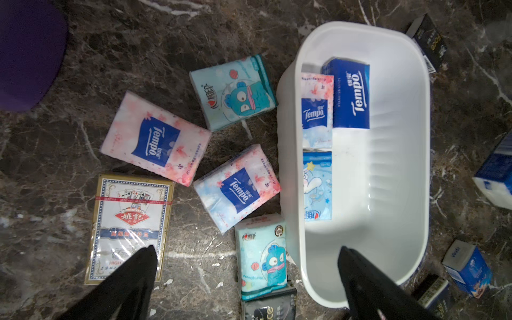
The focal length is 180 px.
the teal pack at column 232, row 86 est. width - 2.7 in
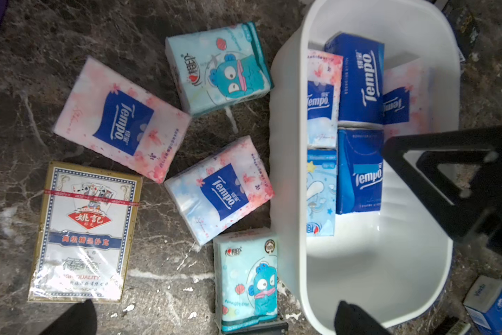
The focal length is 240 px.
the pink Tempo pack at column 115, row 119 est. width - 1.9 in
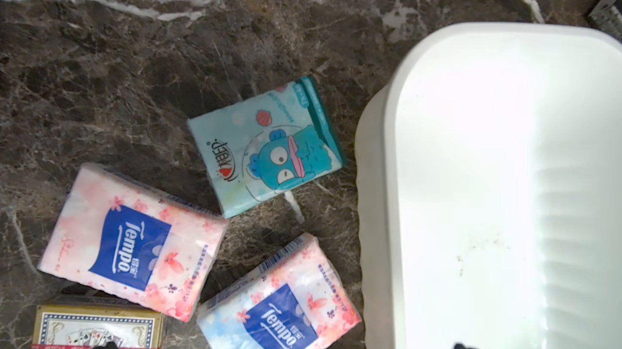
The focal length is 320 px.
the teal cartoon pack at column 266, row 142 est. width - 1.9 in
